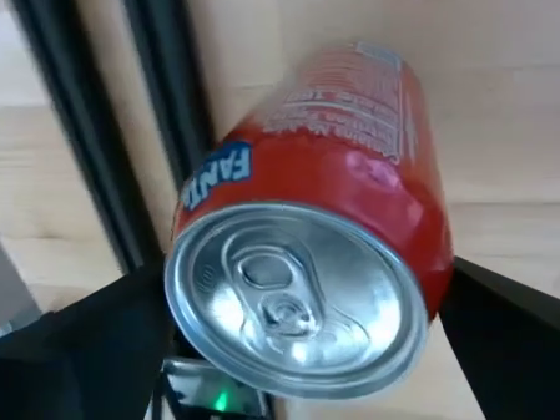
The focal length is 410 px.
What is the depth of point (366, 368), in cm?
9.0
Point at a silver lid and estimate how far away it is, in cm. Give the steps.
Location: (294, 294)
Edges: (166, 290), (424, 310)
Apparent span = √((424 − 166)² + (310 − 290)²) = 259 px
Physical span ≈ 5.5 cm
Depth = focal length × physical span / apparent span = 410 × 5.5 / 259 = 8.7 cm
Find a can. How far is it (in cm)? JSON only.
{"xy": [308, 262], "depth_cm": 8.1}
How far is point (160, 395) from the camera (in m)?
0.304
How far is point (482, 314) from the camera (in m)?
0.084
